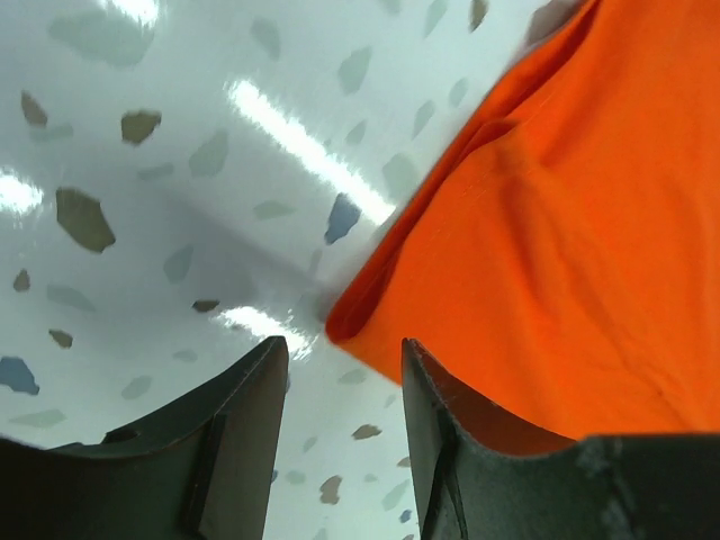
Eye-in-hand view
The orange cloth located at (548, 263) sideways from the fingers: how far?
98 millimeters right
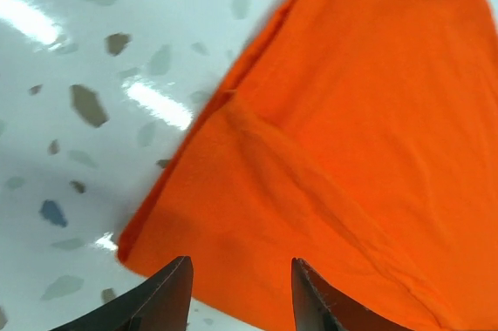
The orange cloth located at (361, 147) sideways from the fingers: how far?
87 millimeters right
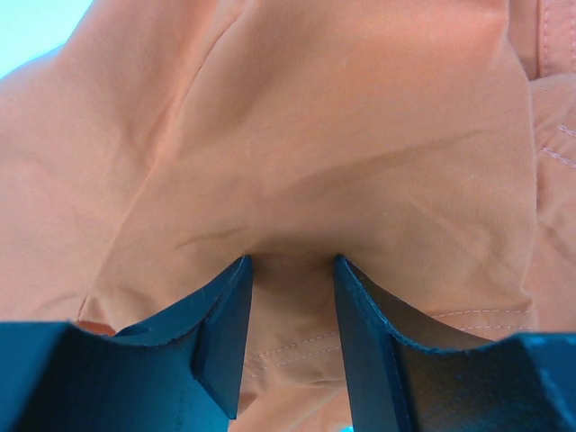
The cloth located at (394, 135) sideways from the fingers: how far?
38 millimeters right
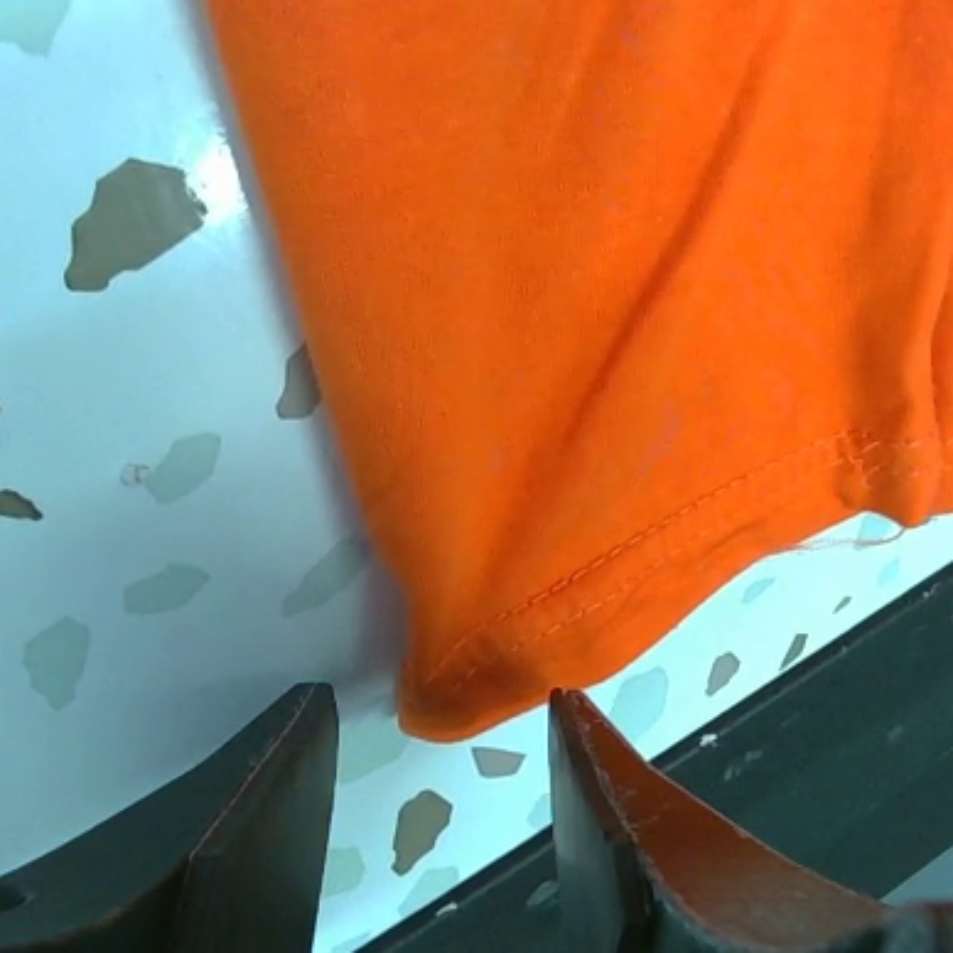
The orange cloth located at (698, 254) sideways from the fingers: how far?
39 millimeters right
